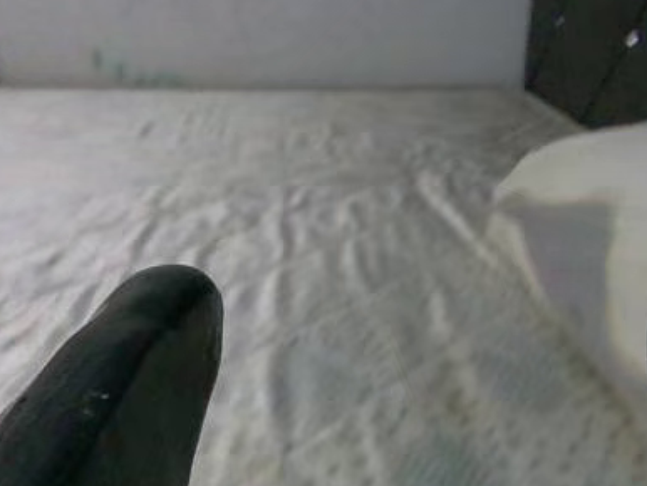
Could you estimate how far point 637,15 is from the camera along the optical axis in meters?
0.930

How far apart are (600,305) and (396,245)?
290 millimetres

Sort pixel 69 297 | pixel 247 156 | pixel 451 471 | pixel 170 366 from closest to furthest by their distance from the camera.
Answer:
pixel 170 366 → pixel 451 471 → pixel 69 297 → pixel 247 156

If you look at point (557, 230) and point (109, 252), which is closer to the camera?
point (557, 230)

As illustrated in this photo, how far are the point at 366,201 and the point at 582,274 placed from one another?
37.3cm

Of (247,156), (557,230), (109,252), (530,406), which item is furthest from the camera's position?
(247,156)

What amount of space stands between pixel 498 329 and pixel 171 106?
0.861 metres

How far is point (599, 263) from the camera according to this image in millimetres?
452

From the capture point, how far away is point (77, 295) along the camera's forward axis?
1.989ft

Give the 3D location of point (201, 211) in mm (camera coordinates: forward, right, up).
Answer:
(786, -135, 35)

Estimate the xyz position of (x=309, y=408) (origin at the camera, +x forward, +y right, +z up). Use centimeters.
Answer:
(45.5, -0.9, -11.0)

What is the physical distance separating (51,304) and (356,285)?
0.843 feet

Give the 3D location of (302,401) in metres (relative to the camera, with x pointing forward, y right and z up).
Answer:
(0.461, -0.014, -0.107)

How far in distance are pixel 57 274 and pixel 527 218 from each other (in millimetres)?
426

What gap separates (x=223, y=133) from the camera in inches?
42.90

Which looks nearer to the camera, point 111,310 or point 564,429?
point 111,310

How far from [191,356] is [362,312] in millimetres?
486

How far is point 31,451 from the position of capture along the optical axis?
6.3cm

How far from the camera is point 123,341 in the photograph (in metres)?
0.077

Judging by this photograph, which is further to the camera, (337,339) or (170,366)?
(337,339)

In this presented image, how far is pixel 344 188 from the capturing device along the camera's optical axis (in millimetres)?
858

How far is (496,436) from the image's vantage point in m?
0.426

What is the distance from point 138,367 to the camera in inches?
2.91
